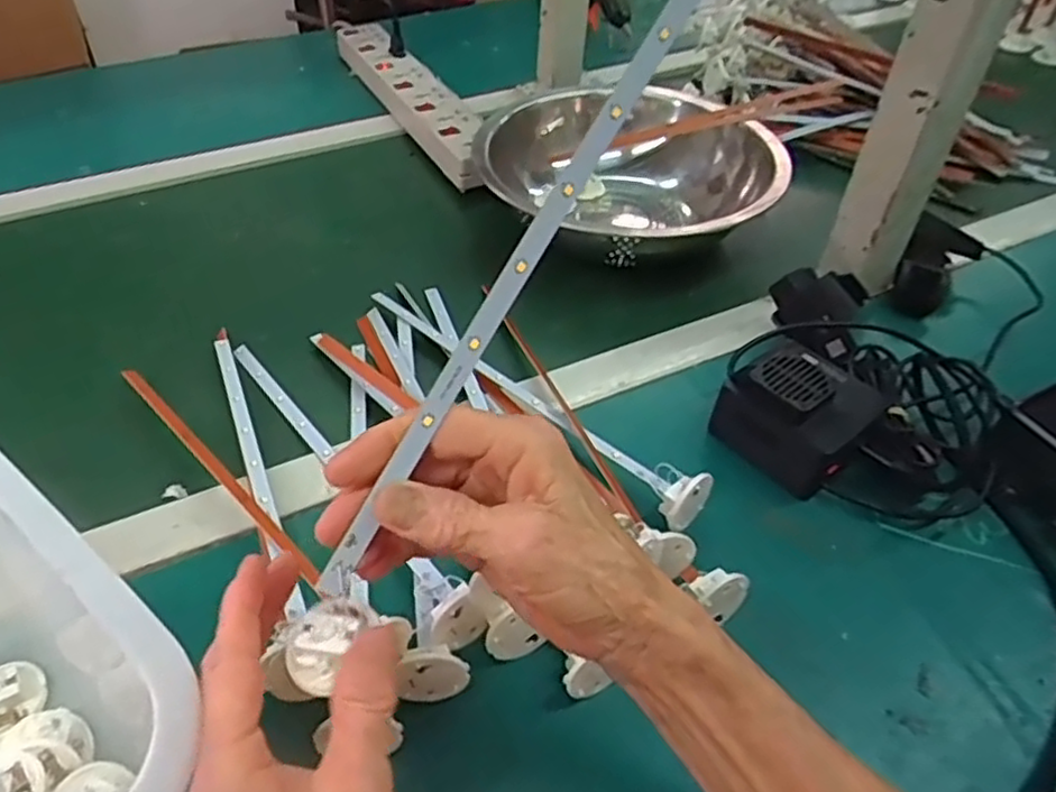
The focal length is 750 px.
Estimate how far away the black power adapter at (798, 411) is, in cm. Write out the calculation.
Opposite edges: (734, 371), (849, 456)
Physical span ~ 8.9 cm
Span in the image = sqrt((849 - 734)**2 + (456 - 371)**2) = 143 px
Distance = focal length * physical span / span in the image = 750 * 8.9 / 143 = 46.7 cm
